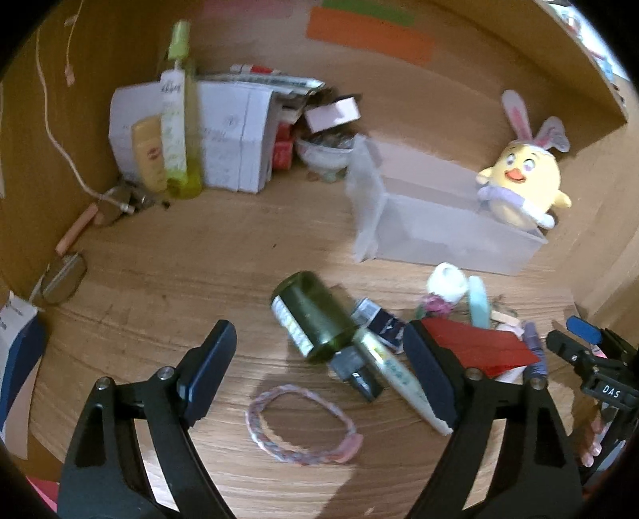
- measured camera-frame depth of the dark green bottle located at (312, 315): 145mm.
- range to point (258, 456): 107mm.
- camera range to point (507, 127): 342mm.
